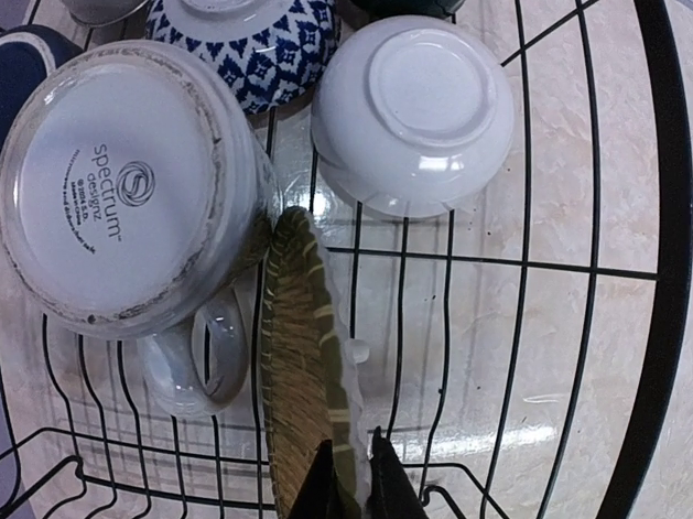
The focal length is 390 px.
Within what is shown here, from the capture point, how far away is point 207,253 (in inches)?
3.64

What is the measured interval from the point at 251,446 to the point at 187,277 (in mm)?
187

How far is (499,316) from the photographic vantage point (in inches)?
9.68

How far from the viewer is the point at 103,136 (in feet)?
0.283

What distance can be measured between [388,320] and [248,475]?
145mm

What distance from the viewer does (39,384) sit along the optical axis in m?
0.217

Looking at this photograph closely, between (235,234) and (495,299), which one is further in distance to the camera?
(495,299)

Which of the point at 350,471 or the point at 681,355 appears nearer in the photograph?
the point at 350,471

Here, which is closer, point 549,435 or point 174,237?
point 174,237

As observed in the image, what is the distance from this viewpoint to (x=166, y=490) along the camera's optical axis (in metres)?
0.230

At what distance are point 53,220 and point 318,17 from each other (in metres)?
0.154

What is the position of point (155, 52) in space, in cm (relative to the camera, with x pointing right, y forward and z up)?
(-5.1, 8.6, 5.6)

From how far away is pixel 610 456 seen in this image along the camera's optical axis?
266mm

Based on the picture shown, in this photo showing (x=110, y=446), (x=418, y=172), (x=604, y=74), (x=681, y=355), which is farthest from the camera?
(x=604, y=74)

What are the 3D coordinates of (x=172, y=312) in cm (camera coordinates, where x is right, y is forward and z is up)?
(-4.5, 9.4, -1.4)

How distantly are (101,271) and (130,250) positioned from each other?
0.034 feet

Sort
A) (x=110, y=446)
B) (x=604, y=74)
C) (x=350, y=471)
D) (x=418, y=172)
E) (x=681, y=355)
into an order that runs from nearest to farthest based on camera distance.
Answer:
1. (x=350, y=471)
2. (x=681, y=355)
3. (x=418, y=172)
4. (x=110, y=446)
5. (x=604, y=74)

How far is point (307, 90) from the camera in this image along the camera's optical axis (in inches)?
8.84

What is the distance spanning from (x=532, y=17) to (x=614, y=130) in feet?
0.364

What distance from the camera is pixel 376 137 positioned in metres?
0.162

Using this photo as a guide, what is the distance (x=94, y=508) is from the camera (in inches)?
8.85

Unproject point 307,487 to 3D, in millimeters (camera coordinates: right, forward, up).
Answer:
(-8, 70, -47)

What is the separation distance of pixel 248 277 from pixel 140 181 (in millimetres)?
137
